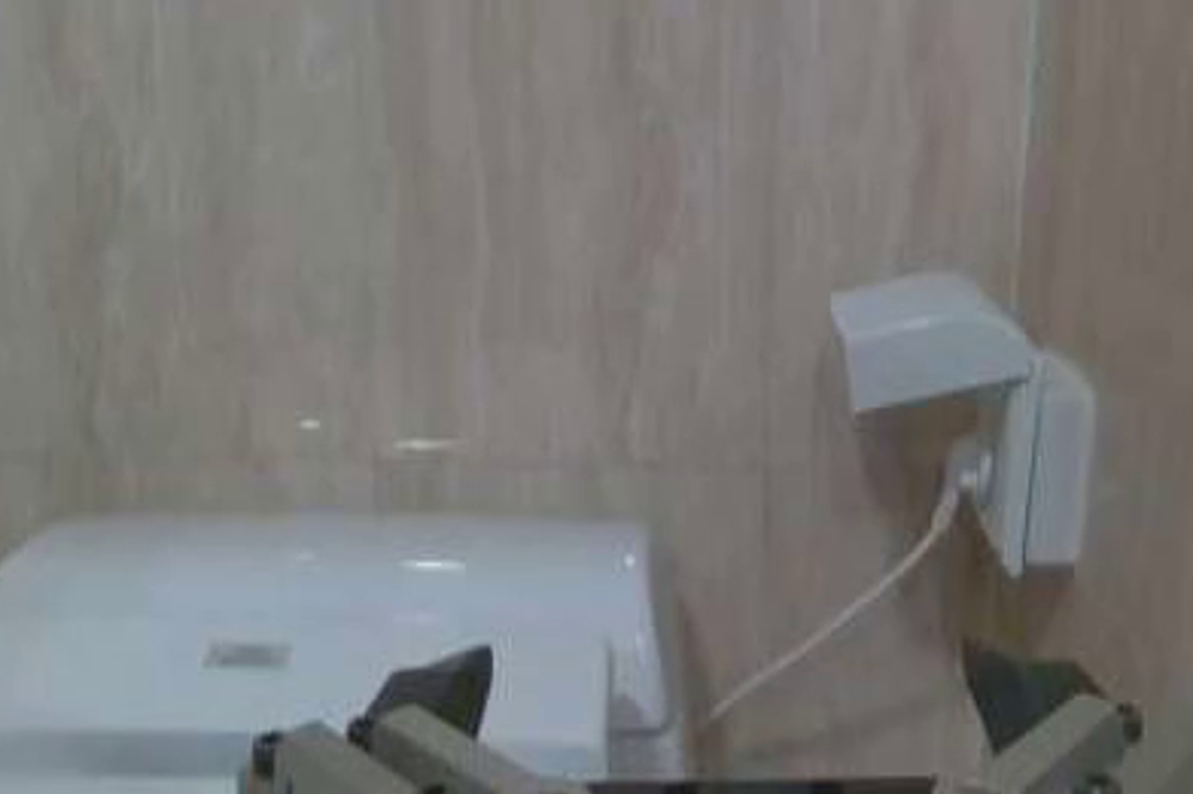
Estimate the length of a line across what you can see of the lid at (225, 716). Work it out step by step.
Physical span ≈ 7.4 cm
Edges: (225, 626), (225, 772)
Span in the image = 772 − 626 = 146 px
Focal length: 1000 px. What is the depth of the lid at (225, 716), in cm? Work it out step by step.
Distance from the camera = focal length × physical span / span in the image = 1000 × 7.4 / 146 = 50.7 cm
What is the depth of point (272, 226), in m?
0.727
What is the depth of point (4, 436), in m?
0.752
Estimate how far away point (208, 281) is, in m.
0.733
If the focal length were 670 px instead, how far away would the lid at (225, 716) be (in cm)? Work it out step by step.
Distance from the camera = focal length × physical span / span in the image = 670 × 7.4 / 146 = 34.0 cm
